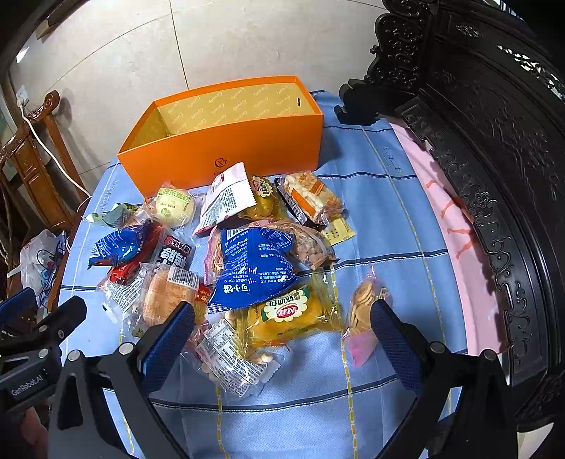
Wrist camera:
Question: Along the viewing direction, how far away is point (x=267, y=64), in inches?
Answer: About 15.5 in

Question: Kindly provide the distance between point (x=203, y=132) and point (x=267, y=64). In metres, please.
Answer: About 0.308 m

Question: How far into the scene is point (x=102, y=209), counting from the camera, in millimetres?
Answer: About 344 mm

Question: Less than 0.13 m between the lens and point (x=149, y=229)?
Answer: No

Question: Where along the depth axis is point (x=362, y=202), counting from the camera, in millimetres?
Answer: About 336 mm

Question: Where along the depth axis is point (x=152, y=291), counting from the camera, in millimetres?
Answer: About 201 mm

